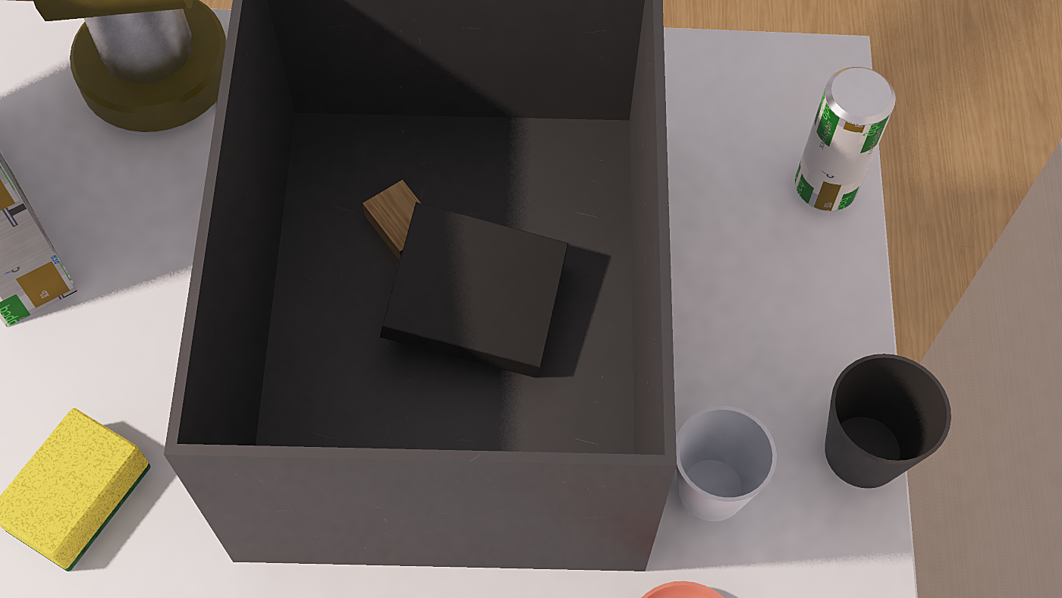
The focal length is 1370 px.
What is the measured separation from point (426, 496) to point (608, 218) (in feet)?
1.163

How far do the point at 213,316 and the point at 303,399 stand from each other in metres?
0.178

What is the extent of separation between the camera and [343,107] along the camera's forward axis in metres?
1.164

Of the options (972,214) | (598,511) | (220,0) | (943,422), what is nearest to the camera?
(598,511)

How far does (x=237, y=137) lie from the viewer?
0.949m

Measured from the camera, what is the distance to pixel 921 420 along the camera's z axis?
100.1 cm

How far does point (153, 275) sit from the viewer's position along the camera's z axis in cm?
110.3

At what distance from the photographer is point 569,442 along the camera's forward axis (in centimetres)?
103.7

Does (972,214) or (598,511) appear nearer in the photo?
(598,511)

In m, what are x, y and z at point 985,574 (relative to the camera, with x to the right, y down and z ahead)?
(0.512, 0.310, 1.540)

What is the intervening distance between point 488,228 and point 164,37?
0.311 metres

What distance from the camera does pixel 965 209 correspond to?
7.340 feet

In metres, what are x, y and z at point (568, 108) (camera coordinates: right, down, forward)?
(0.032, -0.161, 1.159)

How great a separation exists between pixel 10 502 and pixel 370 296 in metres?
0.308

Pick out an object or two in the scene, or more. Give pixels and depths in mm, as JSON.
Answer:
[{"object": "cup", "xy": [723, 461], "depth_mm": 1029}]

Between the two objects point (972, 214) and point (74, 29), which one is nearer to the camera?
point (74, 29)

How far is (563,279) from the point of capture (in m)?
1.101

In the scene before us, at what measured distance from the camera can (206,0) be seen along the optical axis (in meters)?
2.419
